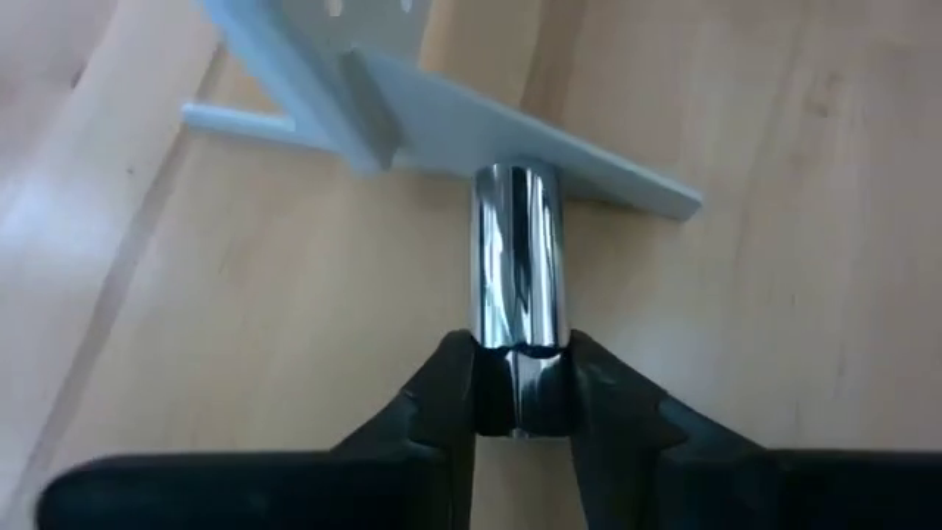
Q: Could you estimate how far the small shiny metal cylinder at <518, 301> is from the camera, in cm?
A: Roughly 9.4 centimetres
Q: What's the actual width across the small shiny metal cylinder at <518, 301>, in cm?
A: Roughly 1.8 centimetres
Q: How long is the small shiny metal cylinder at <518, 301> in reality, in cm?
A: Roughly 5.5 centimetres
